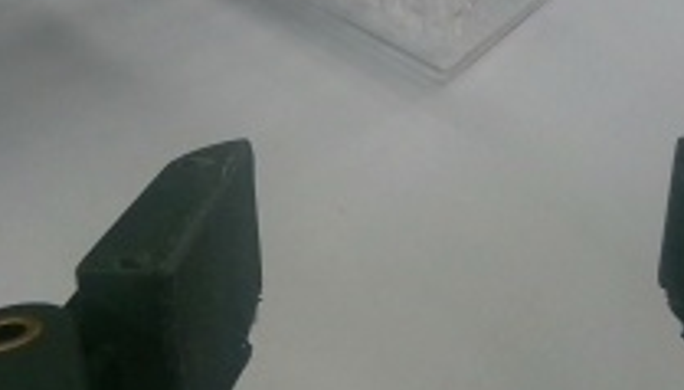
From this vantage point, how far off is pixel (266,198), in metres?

It's 0.27 metres away.

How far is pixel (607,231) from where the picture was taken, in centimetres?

Its depth is about 24 centimetres.

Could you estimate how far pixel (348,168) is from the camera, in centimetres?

Its depth is about 28 centimetres.

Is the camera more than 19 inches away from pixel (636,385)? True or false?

false

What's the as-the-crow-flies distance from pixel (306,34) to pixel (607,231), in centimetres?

Looks like 16 centimetres.

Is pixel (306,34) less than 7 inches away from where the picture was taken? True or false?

false

